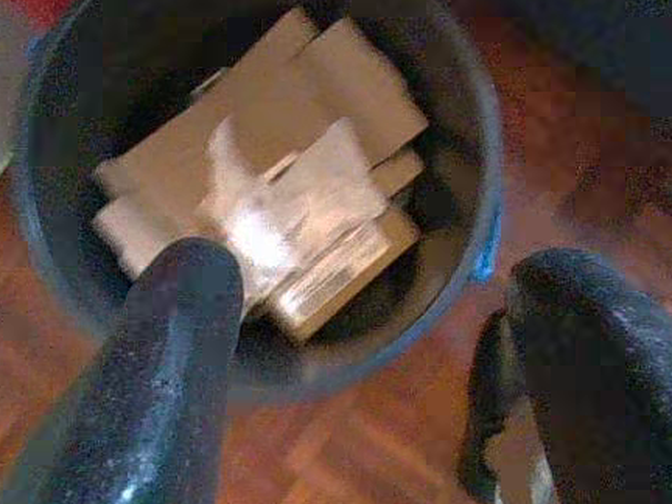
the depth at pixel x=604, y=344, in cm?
7 cm

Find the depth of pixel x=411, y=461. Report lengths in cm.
65 cm

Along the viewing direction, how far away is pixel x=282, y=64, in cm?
47 cm

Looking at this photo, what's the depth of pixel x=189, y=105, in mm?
501 mm

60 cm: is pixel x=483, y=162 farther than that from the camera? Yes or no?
no

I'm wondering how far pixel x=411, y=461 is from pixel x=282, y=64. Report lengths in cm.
42 cm

